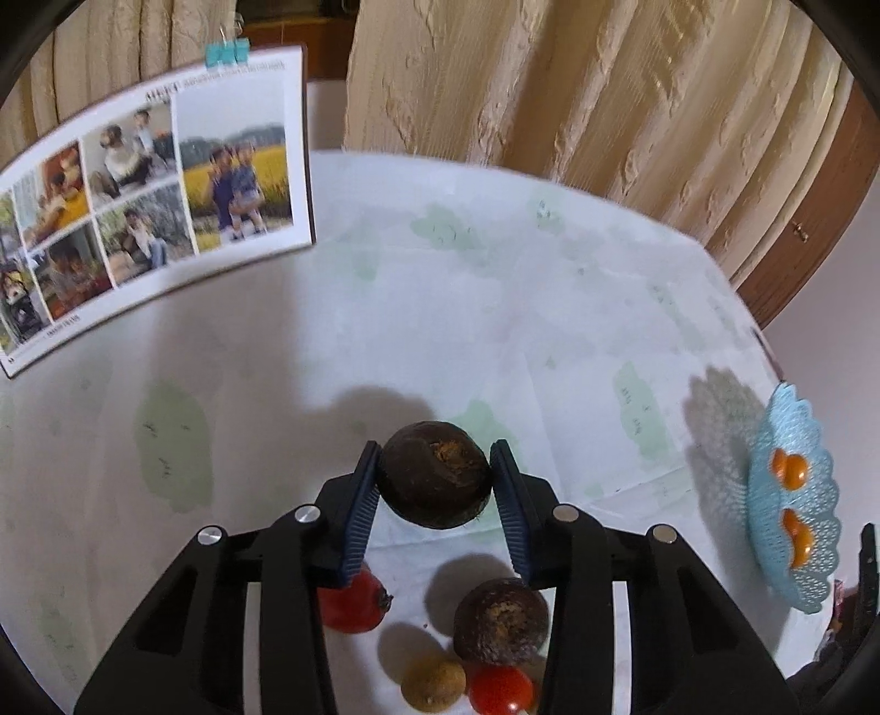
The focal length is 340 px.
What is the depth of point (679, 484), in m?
0.170
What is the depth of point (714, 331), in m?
0.285
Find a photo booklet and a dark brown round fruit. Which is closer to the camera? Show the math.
Photo booklet: pixel (179, 180), depth ≈ 13.3 cm
Dark brown round fruit: pixel (435, 475), depth ≈ 10.2 cm
Comparison: 10.2 < 13.3
Closer: dark brown round fruit
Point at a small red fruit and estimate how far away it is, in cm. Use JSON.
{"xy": [358, 606], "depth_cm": 9.3}
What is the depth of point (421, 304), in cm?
20.4
